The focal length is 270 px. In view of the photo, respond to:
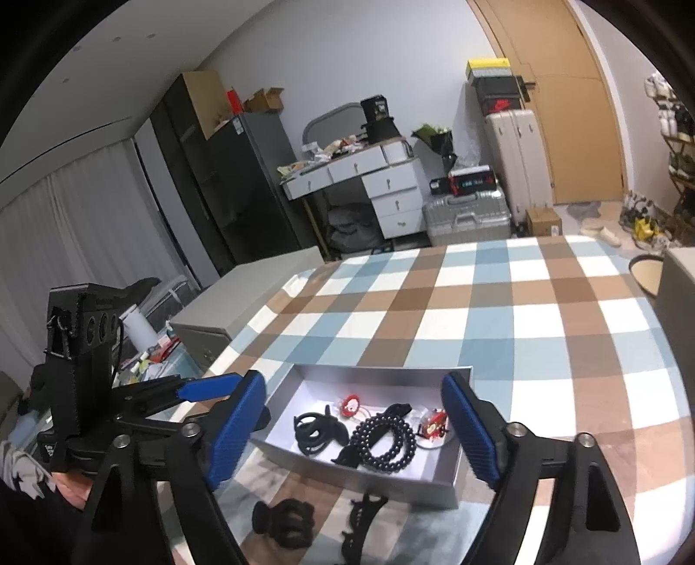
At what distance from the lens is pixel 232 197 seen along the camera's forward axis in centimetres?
202.5

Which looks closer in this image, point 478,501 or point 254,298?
point 478,501

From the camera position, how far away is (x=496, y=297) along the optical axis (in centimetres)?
34.0

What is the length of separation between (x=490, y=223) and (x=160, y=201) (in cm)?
332.3

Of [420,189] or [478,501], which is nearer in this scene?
[478,501]

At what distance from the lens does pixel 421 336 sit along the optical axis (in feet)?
1.10

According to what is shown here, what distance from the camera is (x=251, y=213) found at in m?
2.05

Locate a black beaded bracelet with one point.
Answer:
[384,441]

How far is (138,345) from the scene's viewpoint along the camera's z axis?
3.084 ft

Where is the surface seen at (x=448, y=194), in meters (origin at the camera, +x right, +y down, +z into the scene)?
(0.508, -0.579, 1.314)

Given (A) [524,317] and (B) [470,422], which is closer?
(B) [470,422]

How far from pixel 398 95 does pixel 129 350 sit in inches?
96.02

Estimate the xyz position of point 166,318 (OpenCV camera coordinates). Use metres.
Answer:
(-1.196, 0.107, 1.388)

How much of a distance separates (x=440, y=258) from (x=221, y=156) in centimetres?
212.9

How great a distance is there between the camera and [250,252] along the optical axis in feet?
7.69

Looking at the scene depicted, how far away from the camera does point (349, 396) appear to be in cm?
25.9

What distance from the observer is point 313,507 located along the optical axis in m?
0.17

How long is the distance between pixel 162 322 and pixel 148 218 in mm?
2149

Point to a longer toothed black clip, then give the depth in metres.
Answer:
[360,519], 0.157 metres
